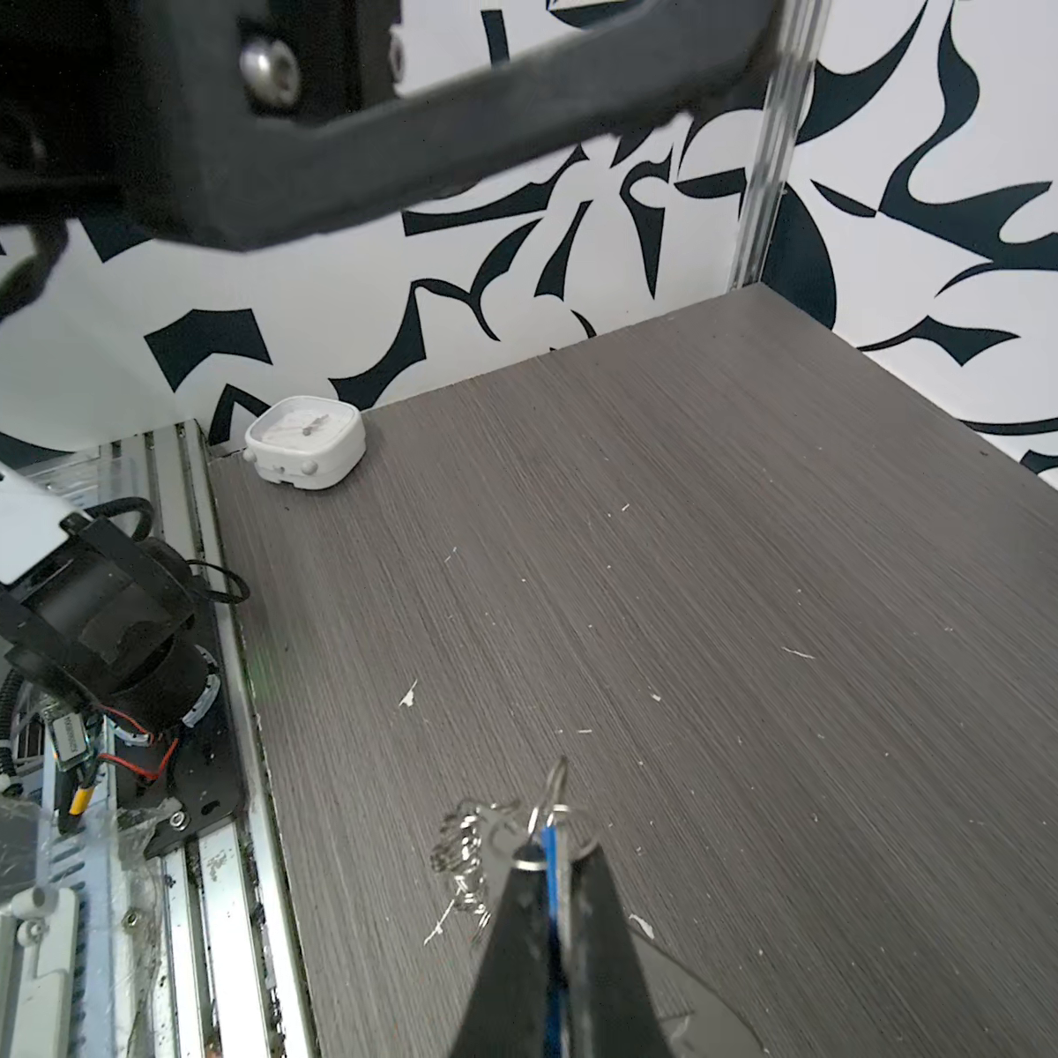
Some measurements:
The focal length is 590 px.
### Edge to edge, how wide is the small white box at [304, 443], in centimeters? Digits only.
10.6

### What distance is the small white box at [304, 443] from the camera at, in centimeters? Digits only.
54.0

